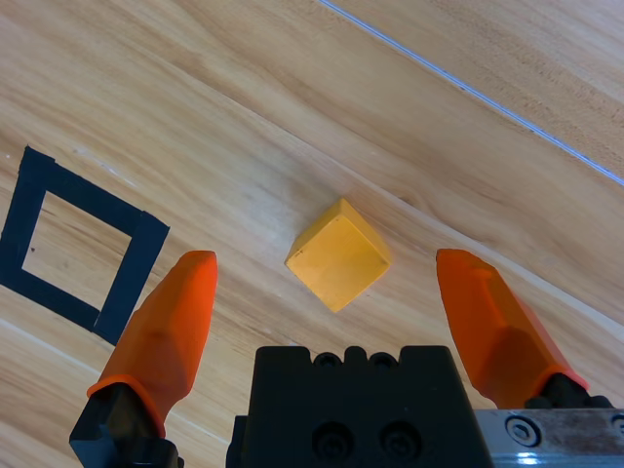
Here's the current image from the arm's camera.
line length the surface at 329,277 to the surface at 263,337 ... 8.6 centimeters
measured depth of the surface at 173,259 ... 24.6 centimeters
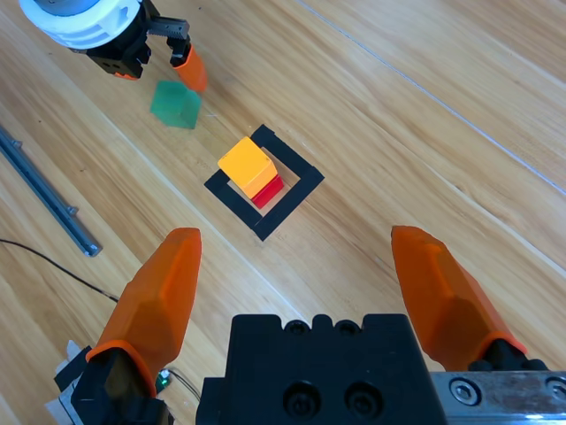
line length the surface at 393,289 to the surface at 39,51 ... 57.6 centimeters
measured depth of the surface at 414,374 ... 6.9 centimeters
